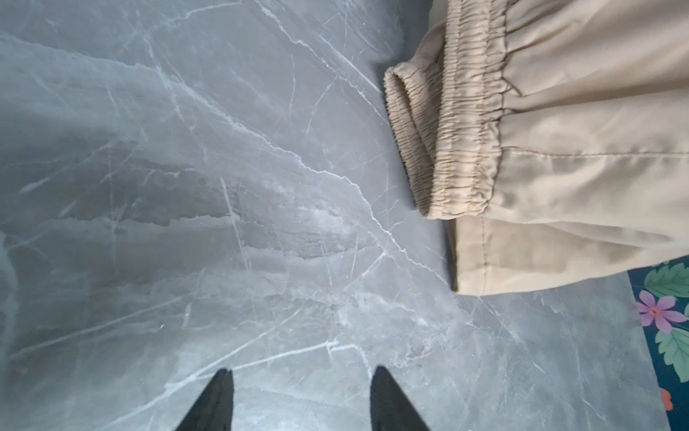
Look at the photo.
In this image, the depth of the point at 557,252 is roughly 256 mm.
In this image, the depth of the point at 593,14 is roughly 197 mm.
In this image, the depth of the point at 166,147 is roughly 149 mm.
